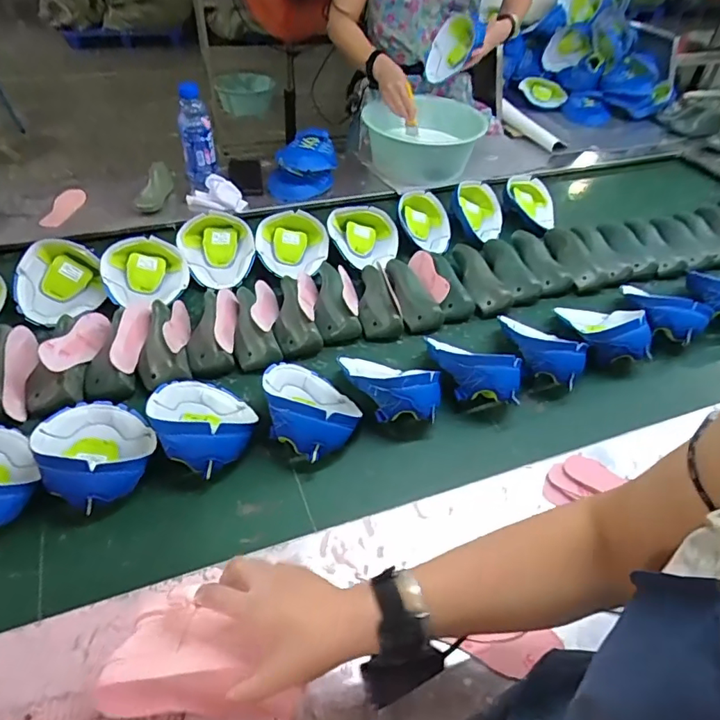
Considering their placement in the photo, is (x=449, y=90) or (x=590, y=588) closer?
(x=590, y=588)

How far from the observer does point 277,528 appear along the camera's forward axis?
24.49 inches

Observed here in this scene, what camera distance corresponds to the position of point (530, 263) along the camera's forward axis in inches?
40.54

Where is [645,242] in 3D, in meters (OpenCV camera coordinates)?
(0.644, -0.264, 1.139)

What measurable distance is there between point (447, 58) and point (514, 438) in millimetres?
1148

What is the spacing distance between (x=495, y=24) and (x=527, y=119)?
1.239ft

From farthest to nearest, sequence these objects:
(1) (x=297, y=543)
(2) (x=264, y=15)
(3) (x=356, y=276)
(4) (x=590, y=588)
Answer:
(2) (x=264, y=15), (3) (x=356, y=276), (1) (x=297, y=543), (4) (x=590, y=588)

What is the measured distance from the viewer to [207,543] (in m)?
0.594

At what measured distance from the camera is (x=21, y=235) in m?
1.032

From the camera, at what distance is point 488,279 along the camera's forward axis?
3.212 feet

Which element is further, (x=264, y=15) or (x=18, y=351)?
(x=264, y=15)

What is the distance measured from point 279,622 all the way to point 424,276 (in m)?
0.695

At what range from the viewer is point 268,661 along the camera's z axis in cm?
40.2

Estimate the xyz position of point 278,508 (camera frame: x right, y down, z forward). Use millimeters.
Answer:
(-104, 189, 643)

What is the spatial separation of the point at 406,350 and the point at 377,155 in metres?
0.686

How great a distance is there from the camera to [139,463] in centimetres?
63.2

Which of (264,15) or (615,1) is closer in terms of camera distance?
(615,1)

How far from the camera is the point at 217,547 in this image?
1.947 ft

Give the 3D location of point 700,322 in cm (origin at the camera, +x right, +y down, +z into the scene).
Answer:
(60.1, -6.7, 89.4)

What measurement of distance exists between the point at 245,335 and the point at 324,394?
0.171 m

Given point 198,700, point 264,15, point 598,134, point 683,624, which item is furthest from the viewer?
point 264,15

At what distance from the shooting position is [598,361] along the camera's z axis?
0.871 meters

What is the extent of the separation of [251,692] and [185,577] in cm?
17.8
